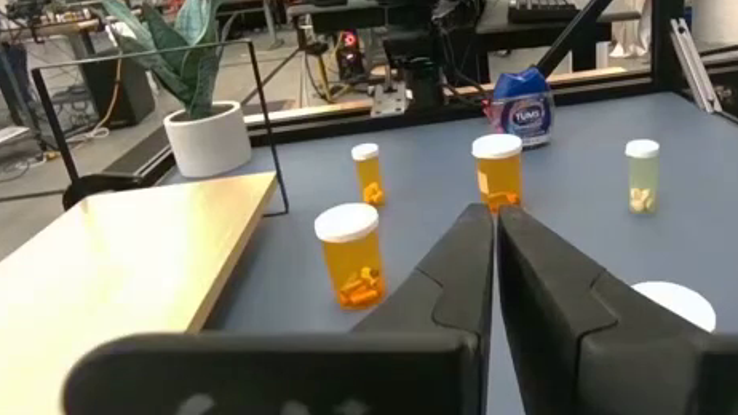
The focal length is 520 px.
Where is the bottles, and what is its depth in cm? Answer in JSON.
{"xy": [350, 254], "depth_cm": 32.6}
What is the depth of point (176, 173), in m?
0.629
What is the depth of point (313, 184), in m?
0.493
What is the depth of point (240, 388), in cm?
3.5
